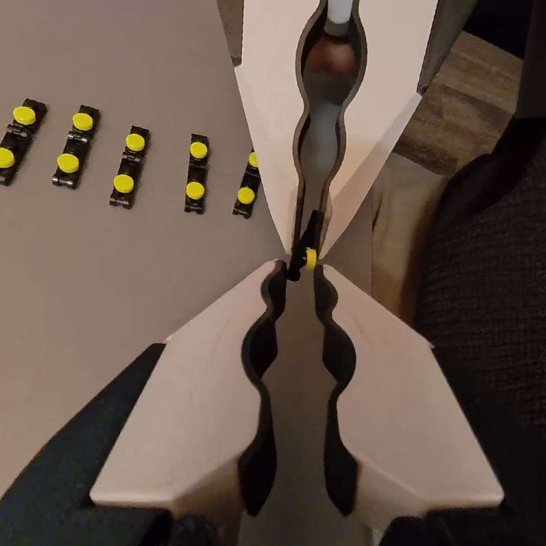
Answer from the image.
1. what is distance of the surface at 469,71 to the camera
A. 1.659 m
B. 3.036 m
A.
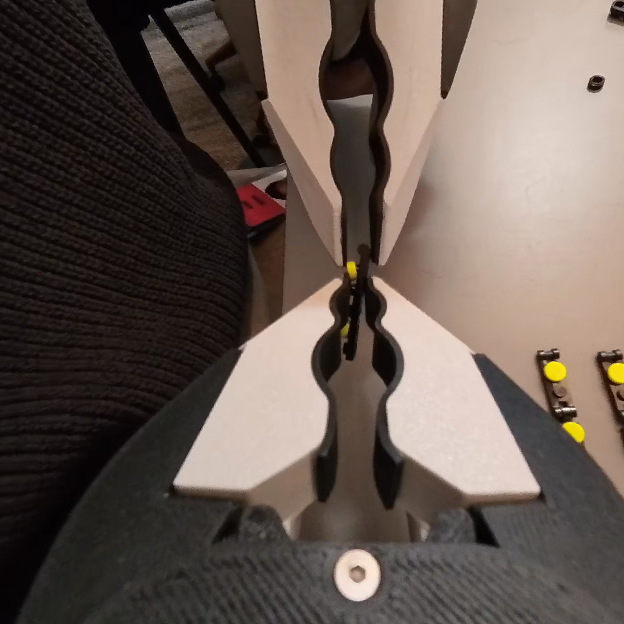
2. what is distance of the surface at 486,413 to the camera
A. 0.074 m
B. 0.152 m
A.
